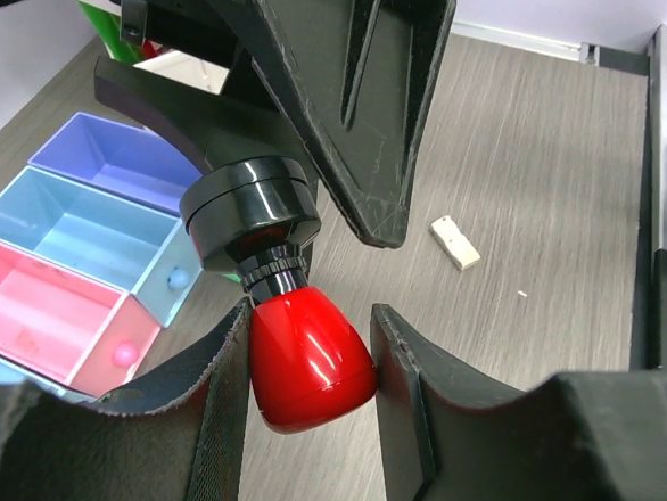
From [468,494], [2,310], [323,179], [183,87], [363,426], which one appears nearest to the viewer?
[468,494]

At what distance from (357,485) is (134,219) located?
0.962 ft

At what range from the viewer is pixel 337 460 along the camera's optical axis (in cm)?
34.1

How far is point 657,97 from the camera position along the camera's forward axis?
55.0 cm

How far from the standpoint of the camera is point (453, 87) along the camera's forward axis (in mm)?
554

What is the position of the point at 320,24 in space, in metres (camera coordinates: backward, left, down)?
(-0.126, 0.004, -0.063)

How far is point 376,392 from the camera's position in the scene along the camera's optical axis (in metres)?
0.13

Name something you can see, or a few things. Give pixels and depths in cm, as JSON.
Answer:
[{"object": "red-and-black cylinder", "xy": [283, 294], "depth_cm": 12.8}]

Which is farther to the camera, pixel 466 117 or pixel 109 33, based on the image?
pixel 466 117

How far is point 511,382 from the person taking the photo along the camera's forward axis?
0.37 m

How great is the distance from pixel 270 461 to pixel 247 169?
28.5cm

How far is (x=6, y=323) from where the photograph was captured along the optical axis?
39.2cm

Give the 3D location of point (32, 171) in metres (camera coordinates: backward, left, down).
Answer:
(-0.398, 0.273, -0.072)

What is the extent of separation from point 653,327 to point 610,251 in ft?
0.26

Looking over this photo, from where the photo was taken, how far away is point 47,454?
0.04 m

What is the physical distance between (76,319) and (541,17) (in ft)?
2.35

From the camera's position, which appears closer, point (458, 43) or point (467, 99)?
point (467, 99)

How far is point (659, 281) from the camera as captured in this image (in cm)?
41.8
